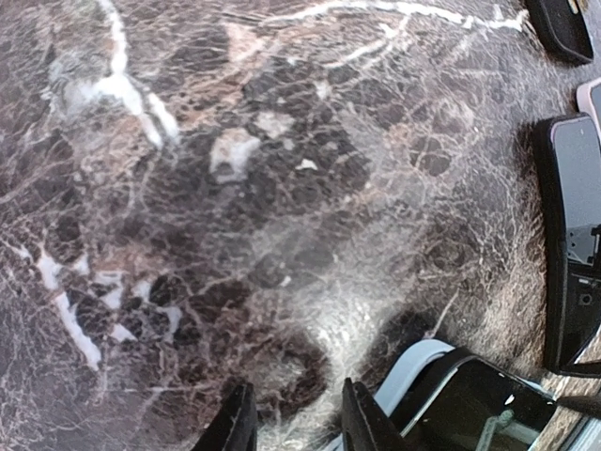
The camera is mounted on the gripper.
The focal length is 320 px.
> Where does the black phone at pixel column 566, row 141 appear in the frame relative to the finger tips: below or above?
The black phone at pixel column 566, row 141 appears above the finger tips in the frame.
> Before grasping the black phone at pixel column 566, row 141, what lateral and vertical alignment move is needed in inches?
Roughly 5.3 inches to the right and 3.1 inches up.
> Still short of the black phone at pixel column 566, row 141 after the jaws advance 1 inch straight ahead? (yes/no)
Yes.
